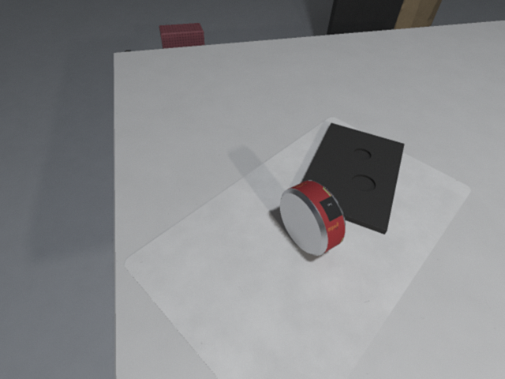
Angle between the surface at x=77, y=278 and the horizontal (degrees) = 0
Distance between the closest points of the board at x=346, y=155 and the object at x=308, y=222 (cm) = 2.2
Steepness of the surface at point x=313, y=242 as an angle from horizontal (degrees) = 90
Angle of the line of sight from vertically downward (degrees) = 42
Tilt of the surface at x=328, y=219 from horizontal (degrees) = 40
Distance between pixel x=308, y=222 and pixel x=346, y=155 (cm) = 19.9
